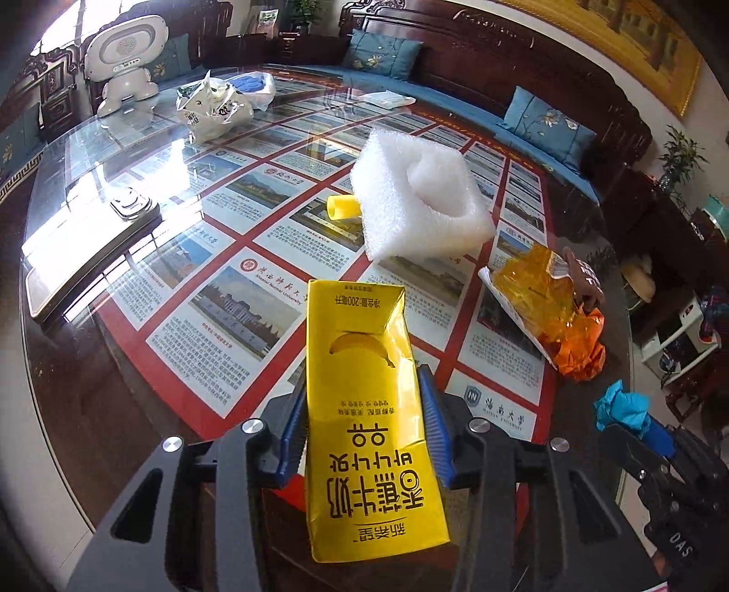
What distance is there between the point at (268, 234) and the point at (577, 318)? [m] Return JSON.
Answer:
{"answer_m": 0.236}
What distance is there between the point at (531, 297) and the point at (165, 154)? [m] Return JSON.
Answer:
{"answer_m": 0.417}
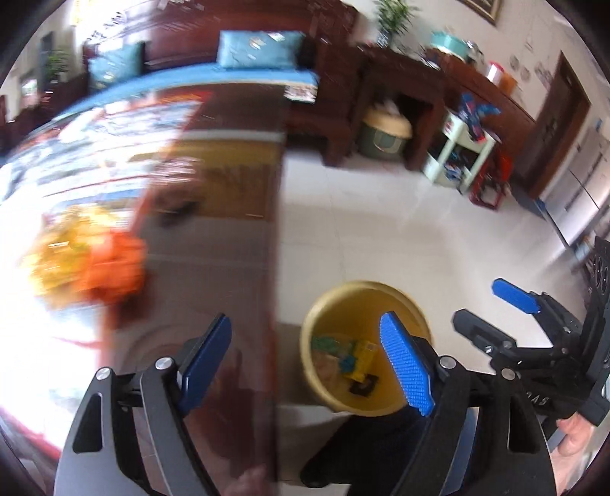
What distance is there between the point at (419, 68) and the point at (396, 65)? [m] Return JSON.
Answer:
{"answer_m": 0.143}
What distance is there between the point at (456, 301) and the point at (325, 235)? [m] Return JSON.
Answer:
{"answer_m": 0.638}
